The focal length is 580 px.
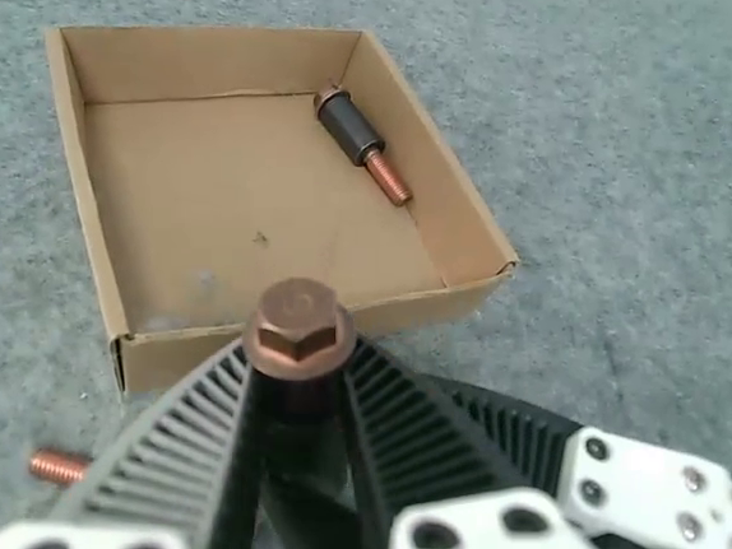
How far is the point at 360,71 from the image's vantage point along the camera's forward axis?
0.313 meters

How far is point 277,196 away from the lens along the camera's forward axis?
0.915 ft

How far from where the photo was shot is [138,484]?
8.2 centimetres

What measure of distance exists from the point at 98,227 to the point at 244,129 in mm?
121

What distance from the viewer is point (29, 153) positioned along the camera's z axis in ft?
0.817

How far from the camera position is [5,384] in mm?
198

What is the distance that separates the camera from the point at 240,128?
0.968 feet

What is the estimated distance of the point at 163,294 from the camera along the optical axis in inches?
9.25

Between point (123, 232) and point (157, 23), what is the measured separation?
148 millimetres

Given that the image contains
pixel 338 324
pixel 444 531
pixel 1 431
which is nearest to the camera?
pixel 444 531

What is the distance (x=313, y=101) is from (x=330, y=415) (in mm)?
238

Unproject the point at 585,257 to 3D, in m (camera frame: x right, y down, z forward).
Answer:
(0.122, -0.009, 0.326)

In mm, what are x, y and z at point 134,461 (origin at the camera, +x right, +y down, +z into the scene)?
(-35, 29, 87)

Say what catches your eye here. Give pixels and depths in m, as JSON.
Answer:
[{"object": "copper bolt", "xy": [300, 324], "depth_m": 0.110}]

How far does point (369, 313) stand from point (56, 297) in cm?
12.0

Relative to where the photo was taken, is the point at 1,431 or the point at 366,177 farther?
the point at 366,177

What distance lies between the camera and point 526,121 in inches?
14.83

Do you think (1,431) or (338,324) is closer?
(338,324)
